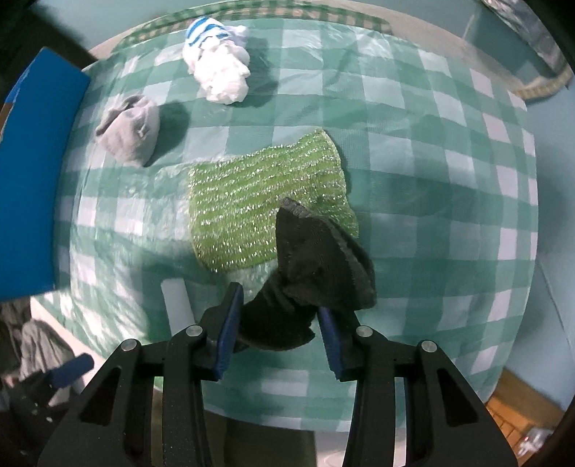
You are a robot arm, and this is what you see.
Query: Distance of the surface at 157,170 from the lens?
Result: 6.1 inches
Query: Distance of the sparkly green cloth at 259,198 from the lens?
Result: 5.5 inches
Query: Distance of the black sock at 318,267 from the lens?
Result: 3.3 inches
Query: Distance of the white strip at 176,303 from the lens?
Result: 5.8 inches
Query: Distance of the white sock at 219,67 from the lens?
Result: 4.6 inches
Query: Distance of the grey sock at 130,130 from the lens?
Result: 4.6 inches
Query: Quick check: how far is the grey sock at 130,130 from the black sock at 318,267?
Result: 6.0 inches
